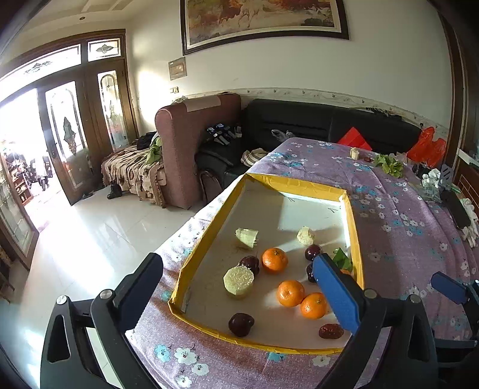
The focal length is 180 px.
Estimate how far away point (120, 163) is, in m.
1.813
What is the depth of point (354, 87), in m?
1.211
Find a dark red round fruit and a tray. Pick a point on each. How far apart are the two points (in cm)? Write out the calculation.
Dark red round fruit: pixel (251, 262), depth ≈ 24.2 cm
Tray: pixel (275, 206), depth ≈ 37.5 cm
Offset across the image ≈ 9.4 cm
Depth offset = 37.5 - 24.2 = 13.3 cm
Straight-line distance = sqrt(offset across the image^2 + depth offset^2) = sqrt(9.4^2 + 13.3^2) = 16.3 cm
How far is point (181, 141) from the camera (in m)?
1.275
